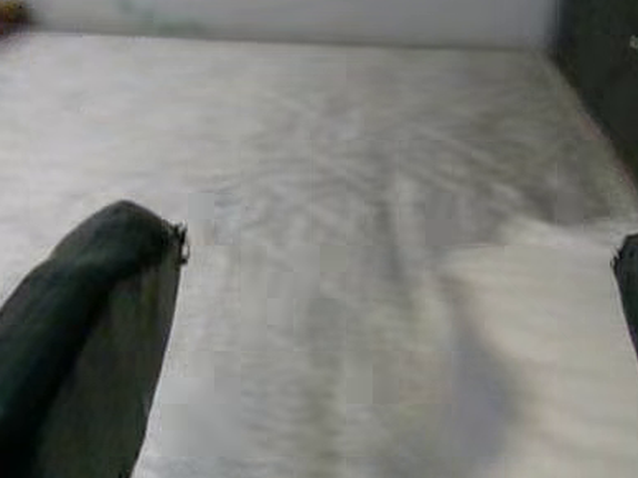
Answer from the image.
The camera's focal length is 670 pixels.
1. i need the depth for point (347, 460)
The distance from the camera to point (347, 460) is 53.3 cm.
2. Point (416, 457) or point (426, 132), farther from camera?
Of the two, point (416, 457) and point (426, 132), the farther is point (426, 132).
3. How much distance separates the camera from point (561, 170)?
The distance between the lens and point (561, 170) is 89.6 cm.
4. Estimate the camera's range to point (551, 350).
The estimated depth of point (551, 350) from the camera is 42.3 cm.
5. I'm trying to tell which is farther from the camera, point (205, 188) or point (472, 114).
Of the pair point (205, 188) and point (472, 114), the one farther out is point (472, 114).
6. Distance of point (472, 114) relative to point (561, 170)?
As the crow flies, point (561, 170) to point (472, 114) is 19.3 cm.
7. What distance is there between point (205, 188) and point (426, 132)?
Taking depth into account, point (205, 188) and point (426, 132) are 34.0 cm apart.
